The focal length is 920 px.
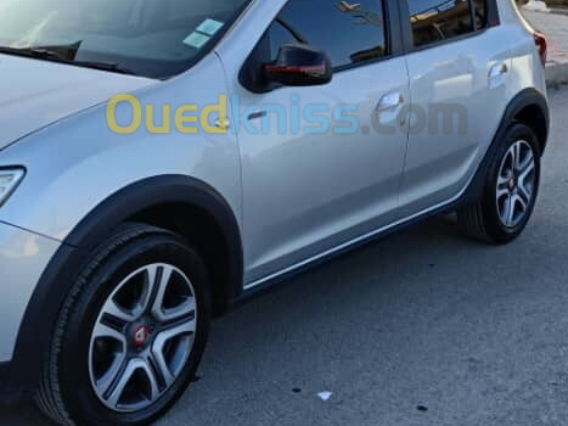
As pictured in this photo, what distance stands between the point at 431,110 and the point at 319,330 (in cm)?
115

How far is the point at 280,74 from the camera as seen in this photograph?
341 centimetres

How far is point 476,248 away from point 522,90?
0.93 m

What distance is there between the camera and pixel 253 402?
11.5 feet

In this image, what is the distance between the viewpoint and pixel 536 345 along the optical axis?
4.05 meters

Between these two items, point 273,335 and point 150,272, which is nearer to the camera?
point 150,272

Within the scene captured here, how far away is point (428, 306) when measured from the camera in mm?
4449

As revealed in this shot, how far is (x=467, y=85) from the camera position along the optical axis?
15.1ft

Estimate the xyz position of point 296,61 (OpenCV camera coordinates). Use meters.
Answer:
(0.05, -0.56, 3.38)

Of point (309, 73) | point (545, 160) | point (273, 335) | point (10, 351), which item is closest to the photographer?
point (10, 351)

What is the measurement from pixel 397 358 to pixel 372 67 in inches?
48.8

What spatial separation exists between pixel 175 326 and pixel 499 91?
2.42m

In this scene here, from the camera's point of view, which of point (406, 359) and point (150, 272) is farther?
point (406, 359)

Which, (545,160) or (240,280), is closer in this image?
(240,280)

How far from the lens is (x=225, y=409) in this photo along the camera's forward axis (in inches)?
136

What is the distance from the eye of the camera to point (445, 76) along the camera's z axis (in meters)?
4.44

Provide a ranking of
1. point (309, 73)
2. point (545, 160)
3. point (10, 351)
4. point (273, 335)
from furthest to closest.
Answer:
point (545, 160), point (273, 335), point (309, 73), point (10, 351)

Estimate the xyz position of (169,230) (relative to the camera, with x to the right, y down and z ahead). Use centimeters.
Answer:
(-40, 6, 327)

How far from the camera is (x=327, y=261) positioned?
398 centimetres

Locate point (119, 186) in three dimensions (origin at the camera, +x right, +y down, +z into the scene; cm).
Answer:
(-52, -9, 296)

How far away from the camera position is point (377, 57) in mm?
4046

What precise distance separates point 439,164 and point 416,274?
646 millimetres

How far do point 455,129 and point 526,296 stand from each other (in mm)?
888
